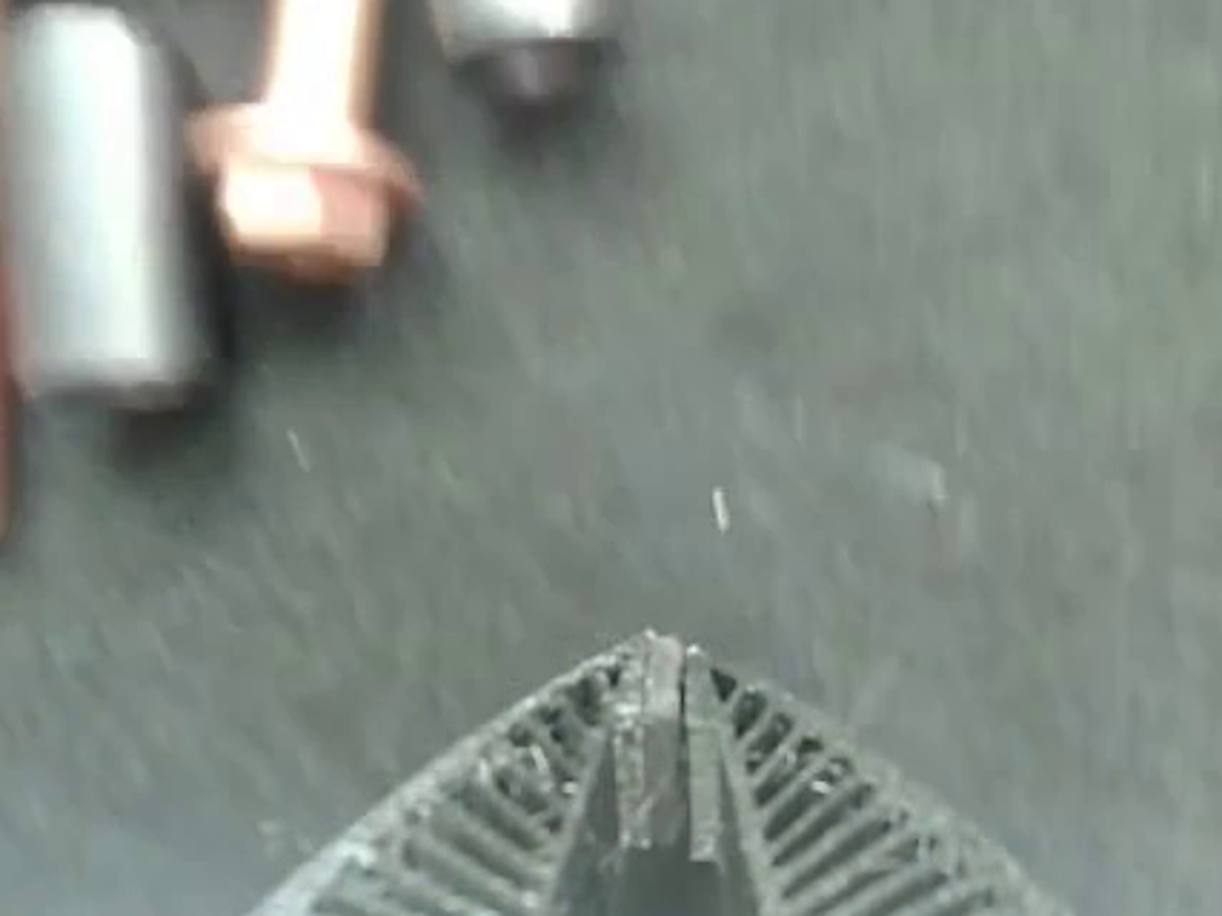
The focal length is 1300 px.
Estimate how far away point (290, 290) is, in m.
0.14
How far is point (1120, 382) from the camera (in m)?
0.13
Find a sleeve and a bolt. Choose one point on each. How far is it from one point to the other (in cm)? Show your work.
Sleeve: pixel (90, 196), depth ~ 13.2 cm
Bolt: pixel (319, 95), depth ~ 13.4 cm
Difference across the image ~ 2.5 cm
Depth difference = 13.4 - 13.2 = 0.2 cm
Distance = sqrt(difference across the image**2 + depth difference**2) = sqrt(2.5**2 + 0.2**2) = 2.5 cm
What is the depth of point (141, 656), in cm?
14.1
